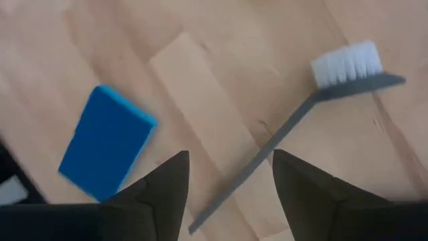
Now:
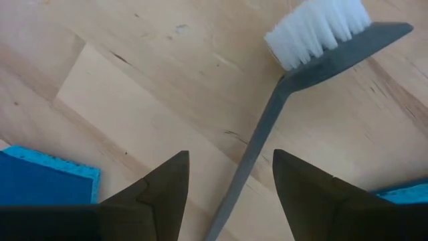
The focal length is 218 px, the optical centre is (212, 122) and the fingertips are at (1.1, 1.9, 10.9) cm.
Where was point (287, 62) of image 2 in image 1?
[320, 79]
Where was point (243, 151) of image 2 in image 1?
[268, 139]
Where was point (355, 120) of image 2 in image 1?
[356, 139]
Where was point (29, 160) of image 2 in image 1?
[112, 98]
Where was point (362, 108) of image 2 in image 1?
[364, 130]
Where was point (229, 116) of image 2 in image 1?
[266, 110]
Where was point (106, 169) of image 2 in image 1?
[162, 120]
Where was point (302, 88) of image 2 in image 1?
[326, 100]
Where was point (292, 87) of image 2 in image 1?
[319, 98]
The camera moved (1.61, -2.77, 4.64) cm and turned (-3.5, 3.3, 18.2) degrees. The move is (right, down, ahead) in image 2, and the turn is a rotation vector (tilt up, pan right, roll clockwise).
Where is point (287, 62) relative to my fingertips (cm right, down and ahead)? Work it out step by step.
Match in image 1: (320, 79)
Lens distortion: small
Without the rotation = (320, 79) rotated by (3.5, -3.3, -18.2) degrees = (286, 37)
Shift in y = 37 - 62 = -25 px
Pixels from centre = 37 - 122 = -85 px
Depth = (focal length * move down - pixels from centre * move ahead) / shift = (218 * (-2.77) - (-85) * 4.64) / (-25) = (-603.86 - (-394.4)) / (-25) = -209.46 / (-25) = 8.4 cm
Right of the camera = (x - centre x) * depth / focal length = (287 - 212) * 8.4 / 218 = 2.9 cm
Down from the camera = (y - centre y) * depth / focal length = (62 - 122) * 8.4 / 218 = -2.3 cm
From the fingertips = (right, down, depth) - fingertips = (2.9, -2.3, 8.4) - (1.1, 1.9, 10.9) = (1.8, -4.2, -2.5) cm
Between the fingers? no
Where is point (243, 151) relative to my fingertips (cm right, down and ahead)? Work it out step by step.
Match in image 1: (268, 139)
Lens distortion: small
Without the rotation = (268, 139) rotated by (3.5, -3.3, -18.2) degrees = (255, 110)
Shift in y = 110 - 151 = -41 px
Pixels from centre = 110 - 122 = -12 px
Depth = (focal length * move down - pixels from centre * move ahead) / shift = (218 * (-2.77) - (-12) * 4.64) / (-41) = (-603.86 - (-55.68)) / (-41) = -548.18 / (-41) = 13.4 cm
Right of the camera = (x - centre x) * depth / focal length = (243 - 212) * 13.4 / 218 = 1.9 cm
Down from the camera = (y - centre y) * depth / focal length = (151 - 122) * 13.4 / 218 = 1.8 cm
From the fingertips = (right, down, depth) - fingertips = (1.9, 1.8, 13.4) - (1.1, 1.9, 10.9) = (0.8, -0.1, 2.5) cm
Between the fingers? no
